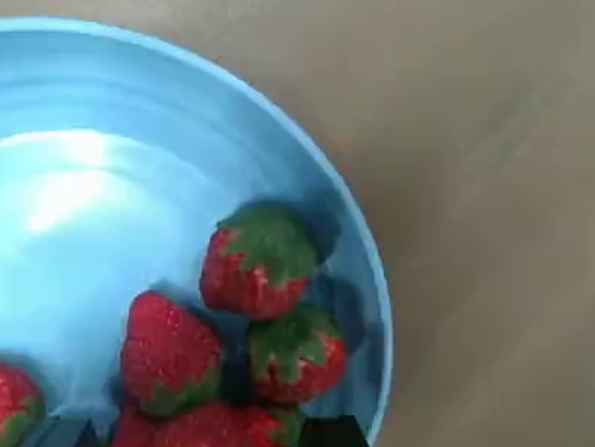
Is the point at (358,340) at less than 10 centimeters from the camera?
no
Is it more than 40 centimeters from the camera to the point at (355,240)?
no
What's the depth of the point at (463,145) in this frame?
Depth: 18.8 centimeters.
distance the point at (355,240) and the point at (501,331)
Around 7.7 centimeters.
Measure the point at (80,217) to the point at (463,145), straight line.
Roughly 12.5 centimeters.
Roughly how far is the point at (358,340) from the point at (391,87) in the actual scene?
The distance is about 8.0 centimeters.
